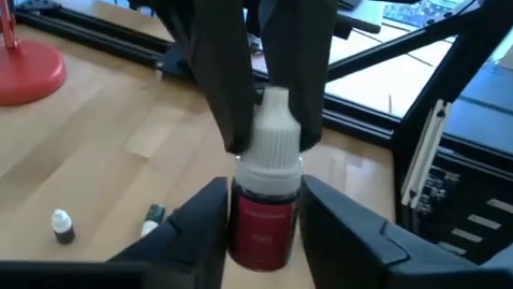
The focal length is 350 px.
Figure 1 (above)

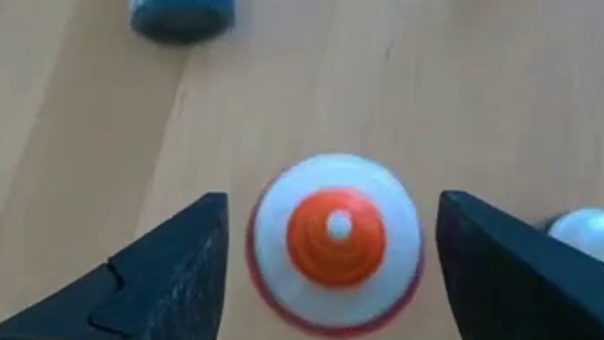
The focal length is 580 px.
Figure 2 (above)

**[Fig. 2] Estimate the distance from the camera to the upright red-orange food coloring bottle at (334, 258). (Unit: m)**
0.089

